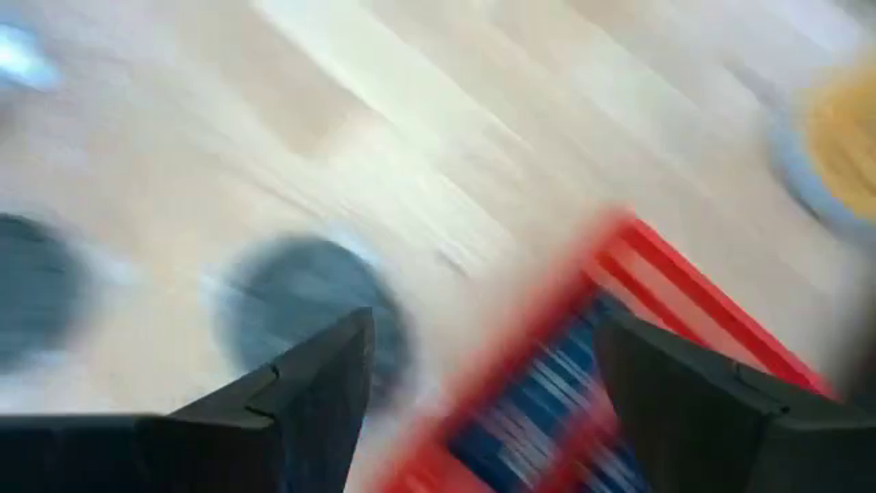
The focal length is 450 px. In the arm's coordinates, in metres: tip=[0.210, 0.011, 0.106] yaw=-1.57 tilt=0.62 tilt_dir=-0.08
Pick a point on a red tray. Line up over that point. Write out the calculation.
Red tray: at (624, 262)
Going straight down, the gripper lands at: (446, 347)
Error right in the image ≈ 0.097 m
Error up in the image ≈ 0.046 m
Image right, in the arm's axes = (cos(yaw), sin(yaw)) = (cos(-1.57), sin(-1.57)) = (0.001, -1.000)
Image up, in the arm's axes = (-sin(yaw), cos(yaw)) = (1.000, 0.001)
Move = error right · image right + error up · image up = 0.097 · (0.001, -1.000) + 0.046 · (1.000, 0.001) = (0.046, -0.097) m
New position = tip + move = (0.210, 0.011) + (0.046, -0.097) = (0.256, -0.086) m
Distance to move = √(0.046² + (-0.097)²) = 0.107 m
Lined up before the move (within 0.02 m)? 0.107 ≥ 0.02, so no
